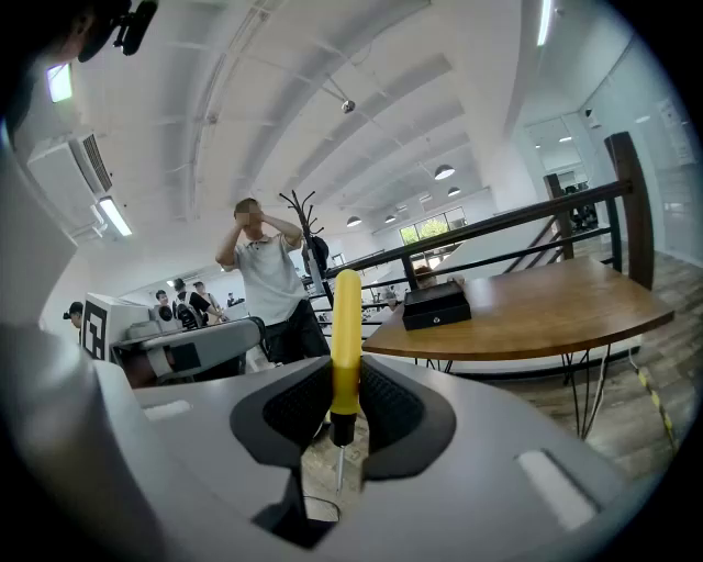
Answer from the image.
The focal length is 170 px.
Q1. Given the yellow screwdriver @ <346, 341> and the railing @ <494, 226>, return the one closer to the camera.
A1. The yellow screwdriver

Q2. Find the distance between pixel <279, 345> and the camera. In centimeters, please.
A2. 100.2 cm

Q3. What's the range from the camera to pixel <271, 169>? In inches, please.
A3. 122.1 in

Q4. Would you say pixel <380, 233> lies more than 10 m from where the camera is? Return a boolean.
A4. False

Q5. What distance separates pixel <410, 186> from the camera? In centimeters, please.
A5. 526.9 cm

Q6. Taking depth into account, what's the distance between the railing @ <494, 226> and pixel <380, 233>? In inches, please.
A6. 228.4 in

